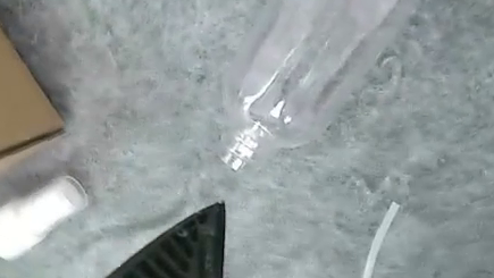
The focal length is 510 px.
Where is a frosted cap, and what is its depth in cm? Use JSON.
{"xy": [11, 229], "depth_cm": 22.5}
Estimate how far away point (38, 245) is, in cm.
24.3
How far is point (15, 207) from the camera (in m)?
0.22
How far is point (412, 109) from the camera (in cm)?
19.6
